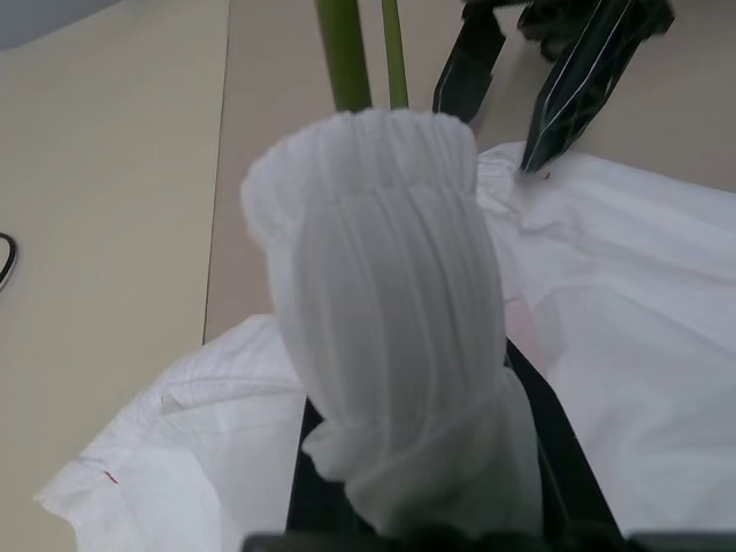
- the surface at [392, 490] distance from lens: 6.5 centimeters
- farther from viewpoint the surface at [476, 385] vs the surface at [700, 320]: The surface at [700, 320]
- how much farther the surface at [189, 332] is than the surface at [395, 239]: 23.5 centimeters
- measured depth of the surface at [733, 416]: 18.7 centimeters
